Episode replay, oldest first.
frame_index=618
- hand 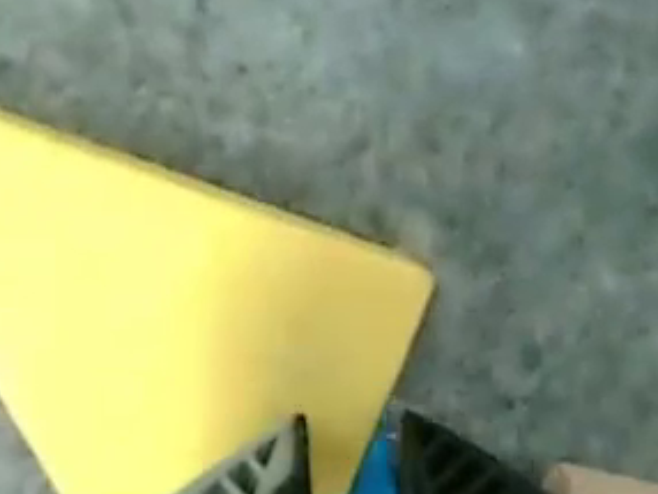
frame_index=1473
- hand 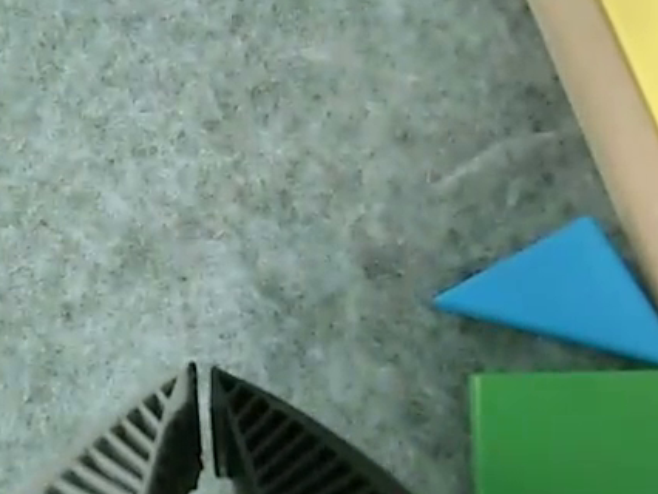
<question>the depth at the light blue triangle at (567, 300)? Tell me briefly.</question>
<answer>It's about 0.137 metres away.</answer>
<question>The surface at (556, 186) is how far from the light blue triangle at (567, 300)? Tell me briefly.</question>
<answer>approx 0.025 metres</answer>
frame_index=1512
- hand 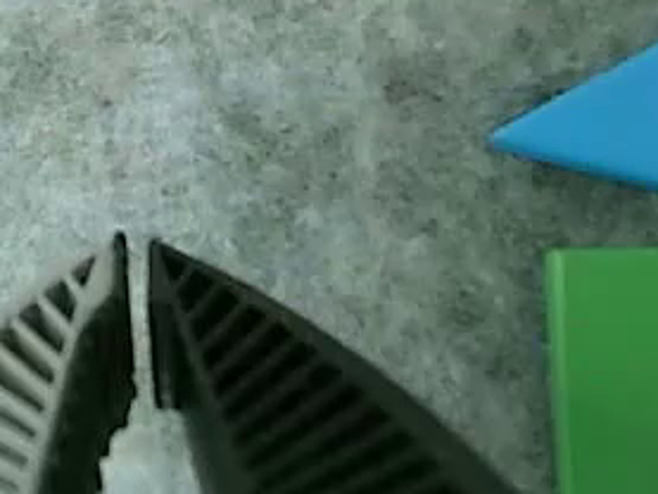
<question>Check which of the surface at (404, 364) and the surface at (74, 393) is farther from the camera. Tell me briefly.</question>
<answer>The more distant is the surface at (404, 364).</answer>
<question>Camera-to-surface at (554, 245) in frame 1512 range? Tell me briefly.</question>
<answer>That's 0.145 metres.</answer>
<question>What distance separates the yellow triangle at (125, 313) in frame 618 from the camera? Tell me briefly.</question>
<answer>0.118 metres.</answer>
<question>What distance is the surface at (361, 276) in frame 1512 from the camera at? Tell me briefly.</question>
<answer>0.148 metres.</answer>
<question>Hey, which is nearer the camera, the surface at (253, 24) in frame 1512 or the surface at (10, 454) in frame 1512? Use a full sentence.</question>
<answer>It looks like the surface at (10, 454) in frame 1512 is nearer.</answer>
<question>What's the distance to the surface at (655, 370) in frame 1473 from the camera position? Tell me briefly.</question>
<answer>That's 0.130 metres.</answer>
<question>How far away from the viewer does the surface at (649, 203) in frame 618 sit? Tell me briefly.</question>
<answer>I'd say 0.117 metres.</answer>
